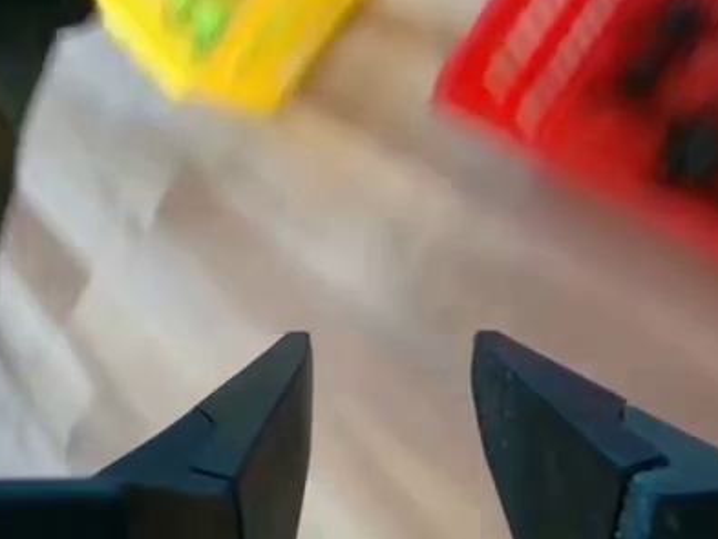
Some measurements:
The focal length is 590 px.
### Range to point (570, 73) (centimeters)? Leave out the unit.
20.7

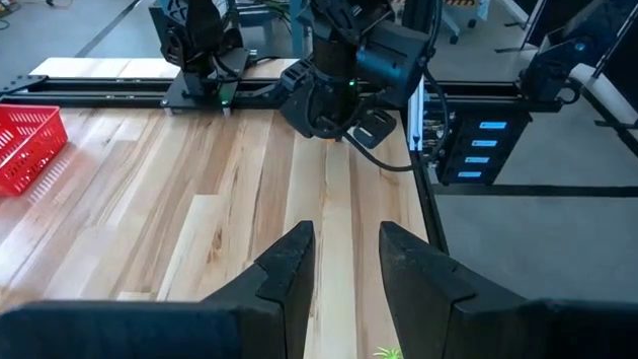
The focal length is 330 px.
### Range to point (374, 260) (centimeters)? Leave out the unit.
39.1

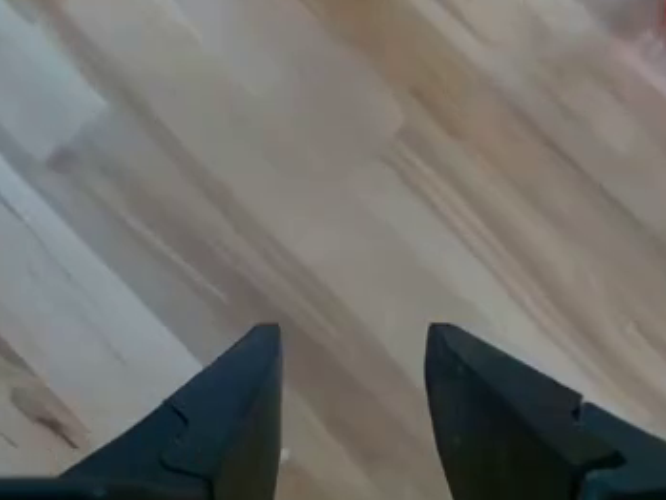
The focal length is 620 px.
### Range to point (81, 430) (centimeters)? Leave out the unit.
21.5

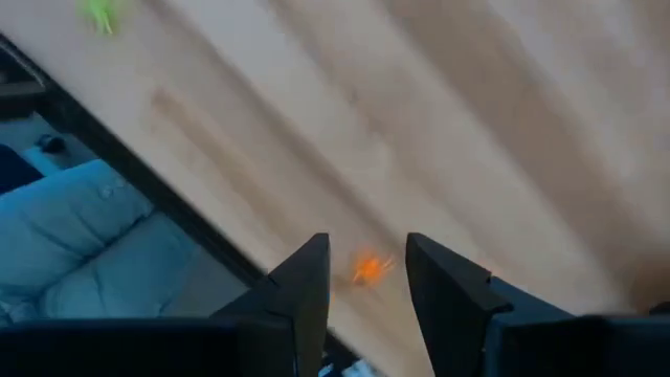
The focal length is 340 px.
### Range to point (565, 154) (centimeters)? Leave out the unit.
22.0

